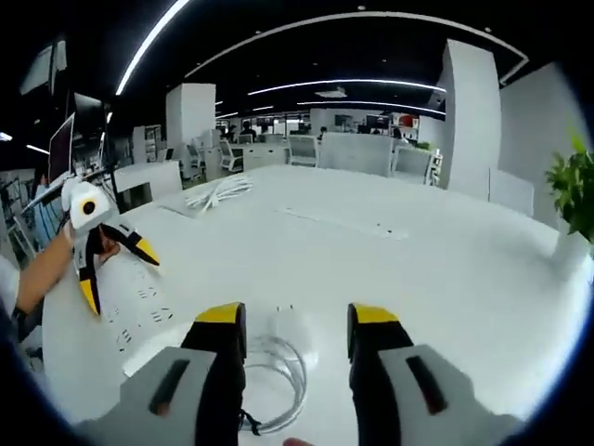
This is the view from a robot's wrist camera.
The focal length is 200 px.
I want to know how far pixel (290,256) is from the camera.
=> around 282 mm
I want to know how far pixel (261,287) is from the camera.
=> around 223 mm
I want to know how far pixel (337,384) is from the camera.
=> around 113 mm
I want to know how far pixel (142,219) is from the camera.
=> around 412 mm
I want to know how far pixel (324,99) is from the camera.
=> around 4284 mm
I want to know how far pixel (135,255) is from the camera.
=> around 226 mm
